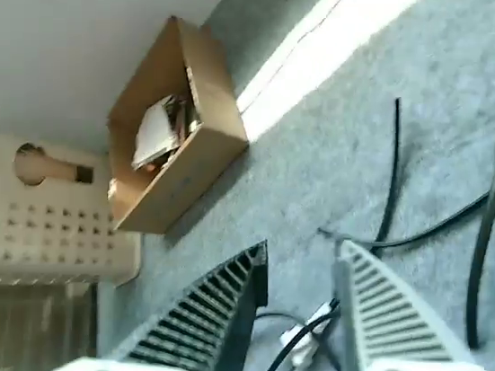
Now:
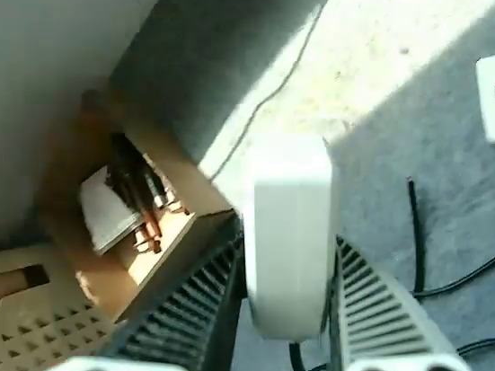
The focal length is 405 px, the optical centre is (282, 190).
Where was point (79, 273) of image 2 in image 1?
[113, 180]
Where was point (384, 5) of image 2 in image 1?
out of view
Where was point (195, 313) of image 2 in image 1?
on the gripper
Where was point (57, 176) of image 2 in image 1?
[128, 99]
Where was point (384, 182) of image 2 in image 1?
[379, 113]
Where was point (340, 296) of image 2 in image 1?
on the gripper
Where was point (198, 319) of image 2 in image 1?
on the gripper
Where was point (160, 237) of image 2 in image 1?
hidden
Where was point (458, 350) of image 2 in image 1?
hidden
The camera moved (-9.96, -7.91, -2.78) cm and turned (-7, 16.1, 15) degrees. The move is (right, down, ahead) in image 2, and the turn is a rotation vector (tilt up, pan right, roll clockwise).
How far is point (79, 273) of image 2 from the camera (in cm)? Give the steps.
Same point in image 1: (113, 180)
Lens distortion: small
With the camera's turn undone = (113, 180) rotated by (7, -16.1, -15) degrees = (-46, 193)
Disparity in x = -46 − 79 = -125 px
Pixels from centre = -46 − 282 = -328 px
Depth = (focal length × move right − pixels from centre × move ahead) ÷ disparity = (405 × (-9.96) − (-328) × (-2.78)) ÷ (-125) = (-4033.8 − 911.84) ÷ (-125) = -4945.64 ÷ (-125) = 39.6 cm
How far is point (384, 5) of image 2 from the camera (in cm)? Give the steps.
Same point in image 1: out of view, so can't triangulate
Estimated depth ≈ 26.8 cm
